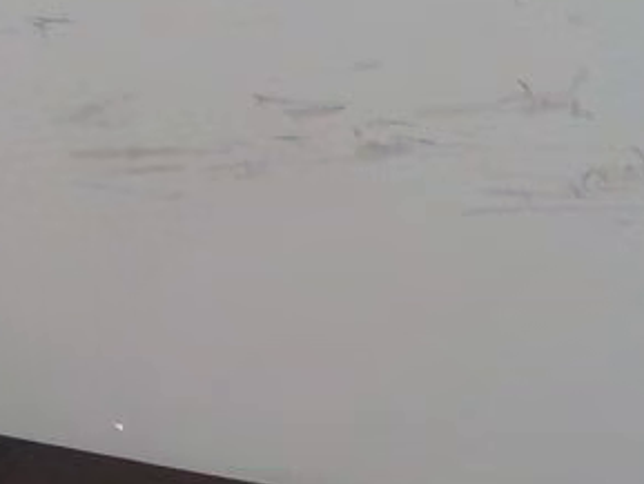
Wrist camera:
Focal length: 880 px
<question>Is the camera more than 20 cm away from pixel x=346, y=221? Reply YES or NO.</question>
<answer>YES.</answer>
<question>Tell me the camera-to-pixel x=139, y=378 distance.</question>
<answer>44.8 cm from the camera.</answer>
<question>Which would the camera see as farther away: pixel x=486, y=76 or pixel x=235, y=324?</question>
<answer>Pixel x=235, y=324 is further away.</answer>
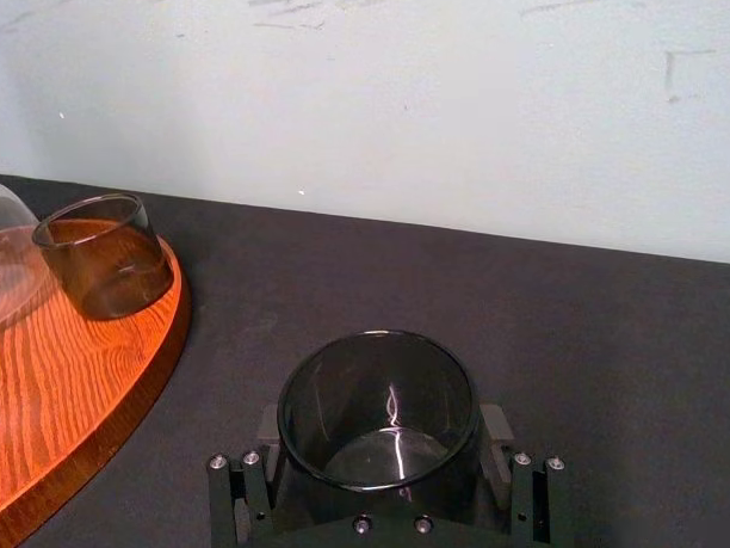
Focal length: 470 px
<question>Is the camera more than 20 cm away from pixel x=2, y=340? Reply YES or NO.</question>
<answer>YES.</answer>
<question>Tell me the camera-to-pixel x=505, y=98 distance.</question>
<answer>29.1 cm from the camera.</answer>
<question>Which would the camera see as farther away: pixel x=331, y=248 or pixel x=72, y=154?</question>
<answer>Pixel x=72, y=154 is further away.</answer>
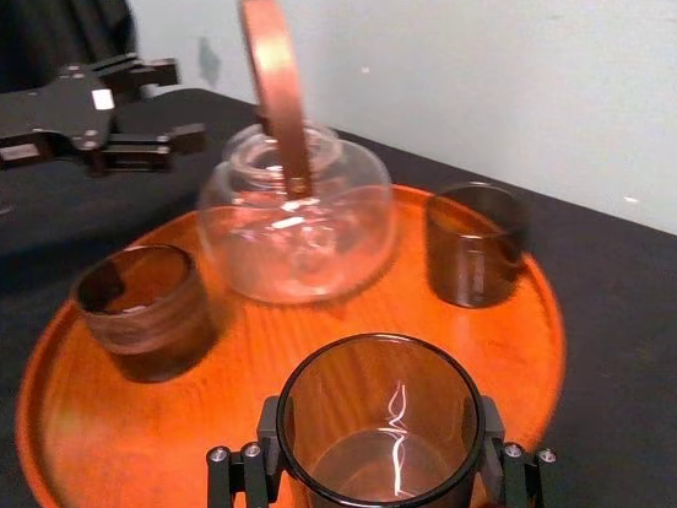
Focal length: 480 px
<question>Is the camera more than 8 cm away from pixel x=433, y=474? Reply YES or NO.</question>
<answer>YES.</answer>
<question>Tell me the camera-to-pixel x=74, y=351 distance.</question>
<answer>32.6 cm from the camera.</answer>
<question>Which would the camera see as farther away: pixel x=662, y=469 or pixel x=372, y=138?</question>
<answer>Pixel x=372, y=138 is further away.</answer>
